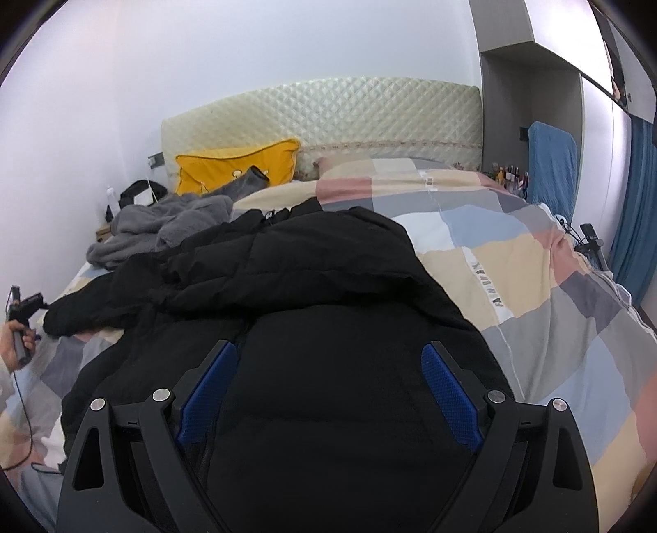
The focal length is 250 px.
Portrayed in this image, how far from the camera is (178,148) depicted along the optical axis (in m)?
1.067

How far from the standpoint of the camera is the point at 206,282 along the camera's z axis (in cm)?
32.7

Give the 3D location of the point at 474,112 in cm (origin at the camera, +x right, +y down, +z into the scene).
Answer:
(76.2, -82.6, 92.6)

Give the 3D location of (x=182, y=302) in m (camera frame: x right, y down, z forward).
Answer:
(-0.203, 0.040, 0.317)

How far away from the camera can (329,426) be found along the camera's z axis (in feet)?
0.559

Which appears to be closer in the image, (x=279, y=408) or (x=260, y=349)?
(x=279, y=408)

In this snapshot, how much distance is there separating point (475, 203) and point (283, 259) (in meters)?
0.627

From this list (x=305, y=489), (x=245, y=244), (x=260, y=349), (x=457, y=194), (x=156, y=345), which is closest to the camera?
(x=305, y=489)

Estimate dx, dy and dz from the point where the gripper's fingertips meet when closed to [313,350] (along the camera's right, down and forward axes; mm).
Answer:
(-13, 39, 113)

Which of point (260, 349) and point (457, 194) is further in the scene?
point (457, 194)

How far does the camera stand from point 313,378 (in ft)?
0.690

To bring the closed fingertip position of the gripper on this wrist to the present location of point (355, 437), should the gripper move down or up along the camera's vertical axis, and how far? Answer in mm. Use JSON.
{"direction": "down", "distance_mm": 89}

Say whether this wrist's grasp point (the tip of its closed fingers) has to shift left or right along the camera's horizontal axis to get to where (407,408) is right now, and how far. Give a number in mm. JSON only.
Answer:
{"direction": "right", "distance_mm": 72}

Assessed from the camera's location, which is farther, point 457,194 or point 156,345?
point 457,194

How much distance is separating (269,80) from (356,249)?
117.3 cm

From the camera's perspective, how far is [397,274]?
0.315m

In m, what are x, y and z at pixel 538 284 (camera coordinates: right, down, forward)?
(0.401, 0.019, 0.351)

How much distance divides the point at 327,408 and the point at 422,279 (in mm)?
211

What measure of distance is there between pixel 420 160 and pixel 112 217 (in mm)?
1654

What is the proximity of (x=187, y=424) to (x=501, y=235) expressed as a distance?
672mm

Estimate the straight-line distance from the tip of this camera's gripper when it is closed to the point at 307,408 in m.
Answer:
0.092

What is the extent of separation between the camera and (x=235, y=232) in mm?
519

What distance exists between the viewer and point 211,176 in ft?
3.355

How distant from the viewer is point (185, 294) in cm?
32.0

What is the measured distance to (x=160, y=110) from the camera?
1.013m

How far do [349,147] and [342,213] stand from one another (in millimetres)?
838

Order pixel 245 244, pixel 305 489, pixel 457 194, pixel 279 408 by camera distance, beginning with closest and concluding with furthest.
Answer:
pixel 305 489 → pixel 279 408 → pixel 245 244 → pixel 457 194
